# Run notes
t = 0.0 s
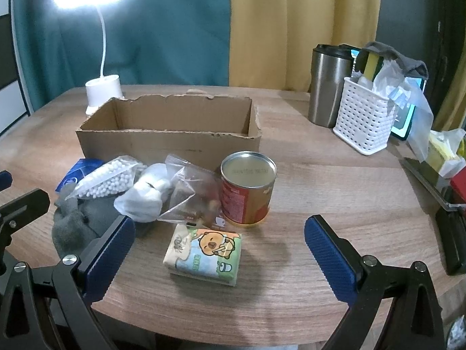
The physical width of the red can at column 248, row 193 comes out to 5 cm.
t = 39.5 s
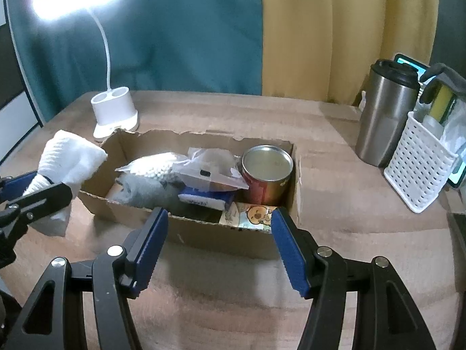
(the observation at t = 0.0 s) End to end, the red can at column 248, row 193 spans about 8 cm.
